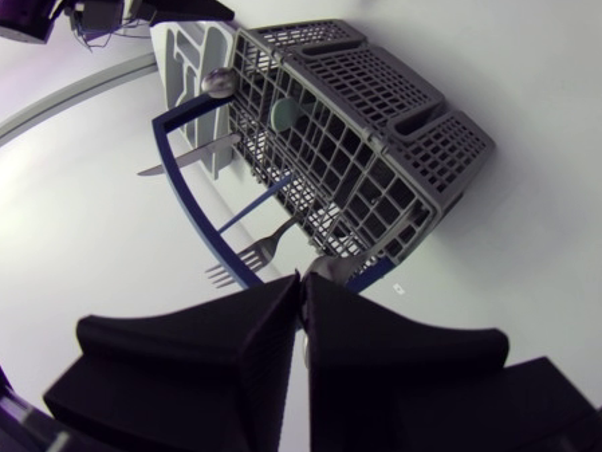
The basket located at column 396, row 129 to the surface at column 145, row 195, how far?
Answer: Around 87.0 centimetres
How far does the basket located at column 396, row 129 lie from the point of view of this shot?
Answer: Around 19.2 centimetres
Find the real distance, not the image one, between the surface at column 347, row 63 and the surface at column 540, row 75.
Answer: Around 15.7 centimetres
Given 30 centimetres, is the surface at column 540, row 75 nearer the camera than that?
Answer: Yes
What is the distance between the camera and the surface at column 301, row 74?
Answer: Around 18.9 centimetres
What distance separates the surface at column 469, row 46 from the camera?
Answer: Around 18.5 centimetres
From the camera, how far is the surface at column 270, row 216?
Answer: Around 66.4 centimetres
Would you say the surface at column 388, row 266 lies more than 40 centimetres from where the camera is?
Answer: No
